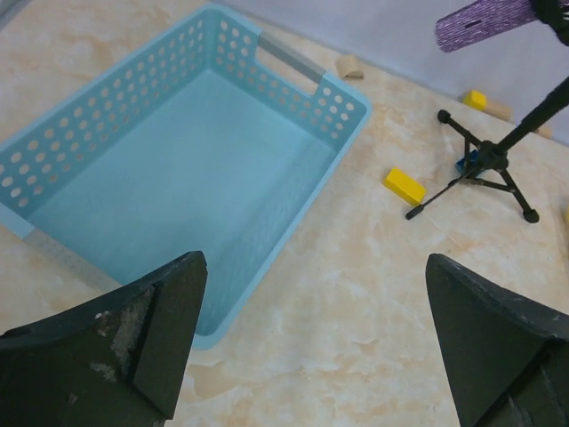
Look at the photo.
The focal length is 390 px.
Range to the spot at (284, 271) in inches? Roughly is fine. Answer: Looks like 15 inches.
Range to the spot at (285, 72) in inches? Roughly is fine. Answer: Looks like 18 inches.
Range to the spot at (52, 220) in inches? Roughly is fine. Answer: Looks like 14 inches.
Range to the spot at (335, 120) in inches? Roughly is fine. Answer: Looks like 17 inches.
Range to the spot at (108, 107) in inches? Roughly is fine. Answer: Looks like 14 inches.
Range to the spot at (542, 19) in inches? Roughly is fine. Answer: Looks like 12 inches.
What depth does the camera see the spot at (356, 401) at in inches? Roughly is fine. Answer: 14 inches or so.
